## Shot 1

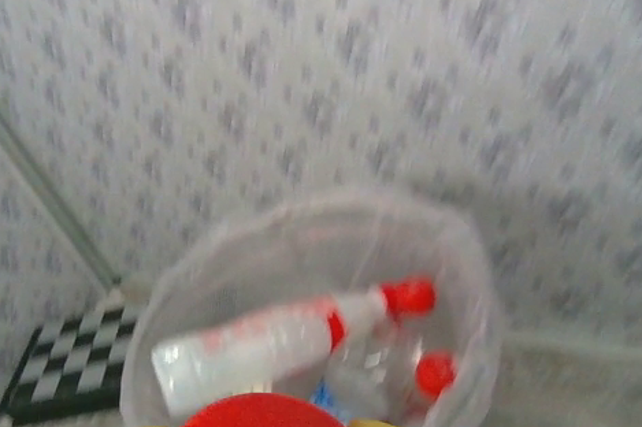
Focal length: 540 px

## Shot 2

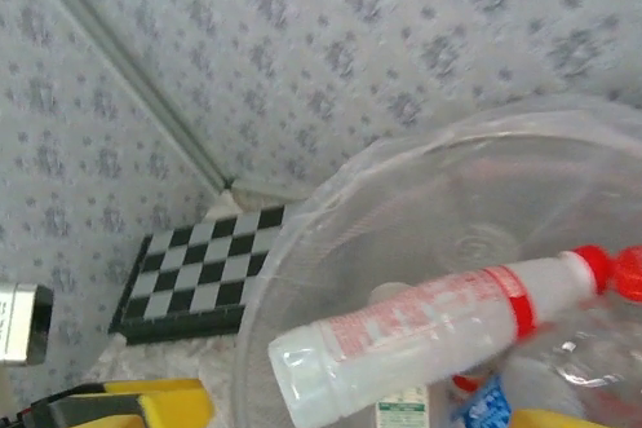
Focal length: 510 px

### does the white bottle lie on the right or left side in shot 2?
right

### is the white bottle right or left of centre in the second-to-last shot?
left

